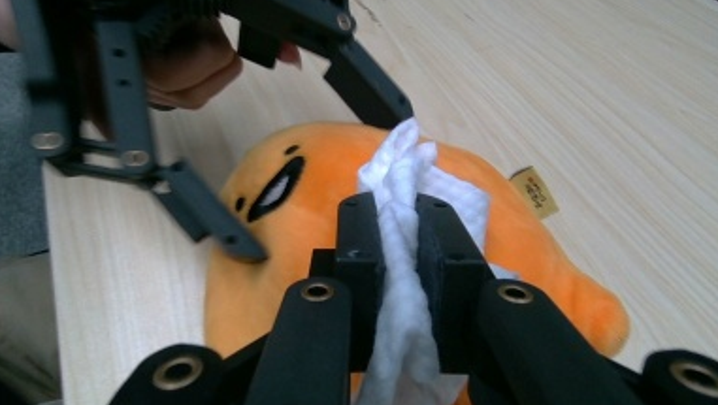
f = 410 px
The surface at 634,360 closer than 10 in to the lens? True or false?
true

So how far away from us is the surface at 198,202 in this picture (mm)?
118 mm

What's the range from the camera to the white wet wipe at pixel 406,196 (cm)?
9.9 cm

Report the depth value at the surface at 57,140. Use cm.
11.0 cm

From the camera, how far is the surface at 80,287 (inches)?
7.7 in

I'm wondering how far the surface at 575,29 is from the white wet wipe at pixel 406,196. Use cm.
35.5 cm

